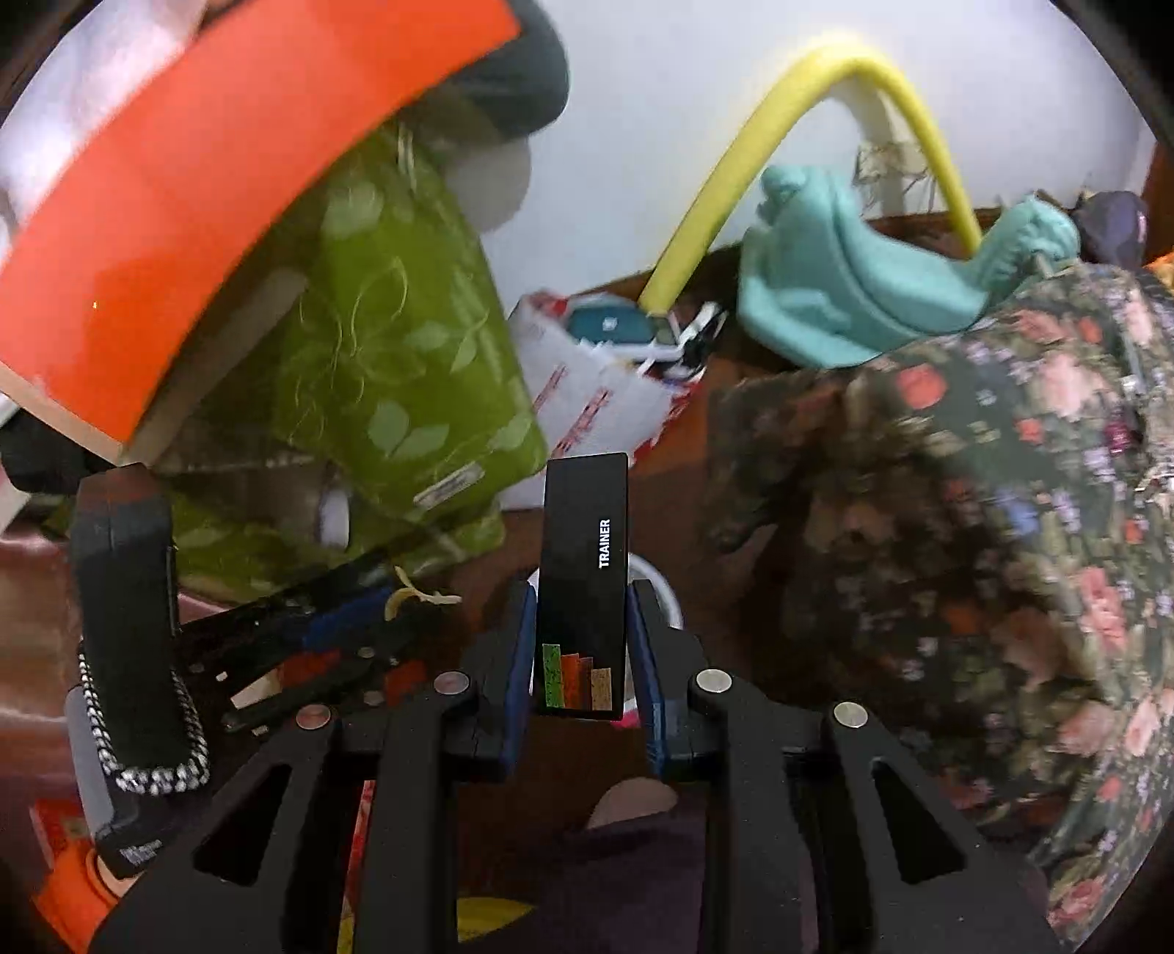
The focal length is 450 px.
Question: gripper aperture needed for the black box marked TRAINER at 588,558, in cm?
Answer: I'd say 2.3 cm.

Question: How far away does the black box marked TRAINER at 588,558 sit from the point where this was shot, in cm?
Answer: The depth is 12.0 cm.

